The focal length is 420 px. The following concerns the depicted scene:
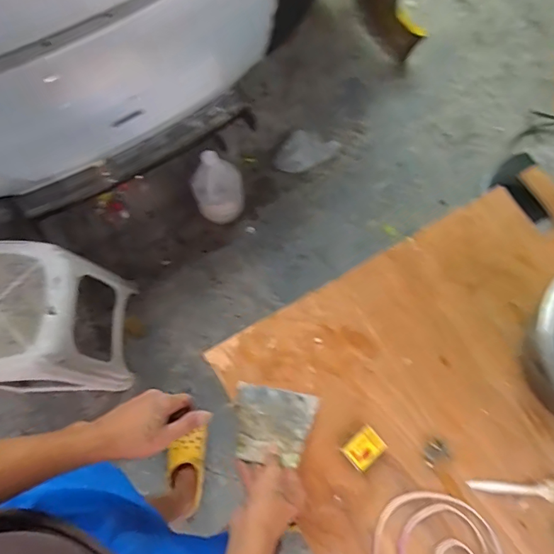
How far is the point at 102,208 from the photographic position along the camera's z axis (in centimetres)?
141.3

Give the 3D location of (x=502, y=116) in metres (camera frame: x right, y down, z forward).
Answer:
(0.866, -0.619, 1.629)

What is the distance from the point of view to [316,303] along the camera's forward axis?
0.64m

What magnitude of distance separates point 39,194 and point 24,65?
400 mm

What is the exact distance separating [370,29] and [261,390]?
1.60 m

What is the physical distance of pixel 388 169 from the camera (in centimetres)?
156.1

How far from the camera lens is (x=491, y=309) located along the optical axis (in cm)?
63.1

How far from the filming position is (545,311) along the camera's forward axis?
537 millimetres

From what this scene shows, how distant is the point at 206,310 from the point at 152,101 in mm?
666

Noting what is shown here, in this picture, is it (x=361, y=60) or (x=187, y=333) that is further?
(x=361, y=60)

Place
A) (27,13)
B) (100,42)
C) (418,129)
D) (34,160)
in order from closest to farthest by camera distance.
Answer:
(27,13), (100,42), (34,160), (418,129)

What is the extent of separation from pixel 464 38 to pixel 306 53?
0.65 meters

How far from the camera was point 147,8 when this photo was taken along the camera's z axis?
879 millimetres

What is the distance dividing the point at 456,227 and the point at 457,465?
1.139ft

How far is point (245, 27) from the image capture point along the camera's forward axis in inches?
41.24

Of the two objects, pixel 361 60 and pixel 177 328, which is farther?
pixel 361 60

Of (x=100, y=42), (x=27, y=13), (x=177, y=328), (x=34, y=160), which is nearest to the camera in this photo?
(x=27, y=13)

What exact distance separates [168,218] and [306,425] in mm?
1067

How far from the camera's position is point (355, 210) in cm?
150.8

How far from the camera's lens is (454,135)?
1617 millimetres

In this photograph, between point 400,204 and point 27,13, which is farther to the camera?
point 400,204

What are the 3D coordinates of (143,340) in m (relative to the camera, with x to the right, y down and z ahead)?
(-0.430, 0.206, 1.366)

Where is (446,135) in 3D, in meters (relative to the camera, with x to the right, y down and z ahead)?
(0.648, -0.542, 1.616)
